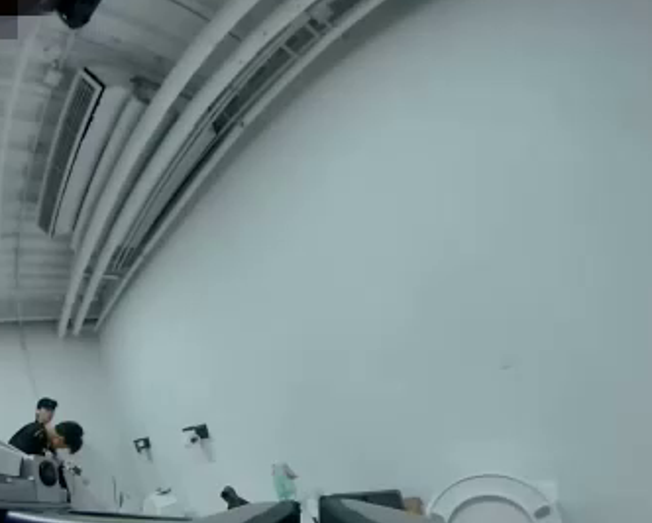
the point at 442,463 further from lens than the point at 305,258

No

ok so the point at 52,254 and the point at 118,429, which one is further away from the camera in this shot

The point at 118,429

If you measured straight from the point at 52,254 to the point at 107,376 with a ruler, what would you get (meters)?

1.57 m

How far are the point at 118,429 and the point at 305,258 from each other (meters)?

3.10 m

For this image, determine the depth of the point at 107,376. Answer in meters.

2.78 m

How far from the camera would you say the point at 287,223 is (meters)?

1.41 m

